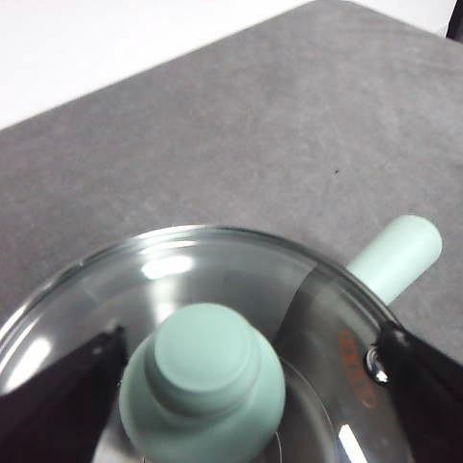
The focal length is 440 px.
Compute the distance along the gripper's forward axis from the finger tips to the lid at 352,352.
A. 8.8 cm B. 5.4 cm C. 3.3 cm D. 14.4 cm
C. 3.3 cm
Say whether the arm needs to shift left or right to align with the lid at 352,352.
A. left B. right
B. right
